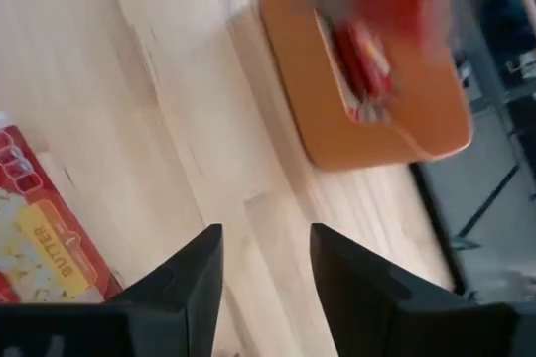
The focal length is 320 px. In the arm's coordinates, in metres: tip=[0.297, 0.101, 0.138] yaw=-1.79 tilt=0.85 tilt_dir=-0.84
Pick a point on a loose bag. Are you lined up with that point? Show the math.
Loose bag: at (5, 238)
Spot straight below the gripper: (133, 257)
Error right in the picture: about -0.079 m
Error up in the picture: about 0.007 m
Picture right, in the arm's axes = (cos(yaw), sin(yaw)) = (cos(-1.79), sin(-1.79)) = (-0.217, -0.976)
Picture up, in the arm's axes = (-sin(yaw), cos(yaw)) = (0.976, -0.217)
Move = error right * picture right + error up * picture up = -0.079 * (-0.217, -0.976) + 0.007 * (0.976, -0.217) = (0.024, 0.076) m
Goal = tip + move = (0.297, 0.101) + (0.024, 0.076) = (0.321, 0.177) m
Length of the move = sqrt(0.024^2 + 0.076^2) = 0.080 m
Lined up (within 0.02 m)? 0.080 >= 0.02, so no
